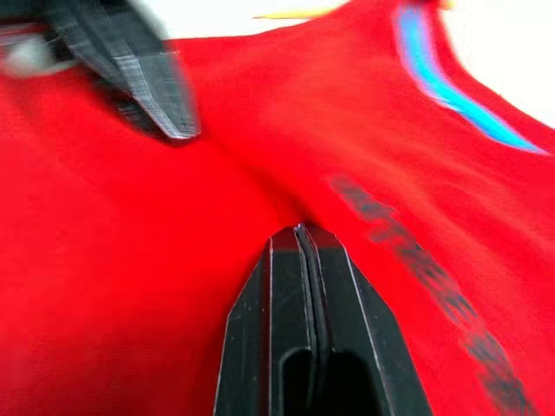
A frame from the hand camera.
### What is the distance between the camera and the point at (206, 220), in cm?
9.7 cm.

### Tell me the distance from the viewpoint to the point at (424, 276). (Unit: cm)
8.5 cm.

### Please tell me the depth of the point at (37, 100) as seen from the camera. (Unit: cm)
11.4 cm.

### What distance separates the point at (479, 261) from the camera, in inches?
3.5 in.

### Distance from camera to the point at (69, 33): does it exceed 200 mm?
No.

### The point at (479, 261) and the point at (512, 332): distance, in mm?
18 mm.

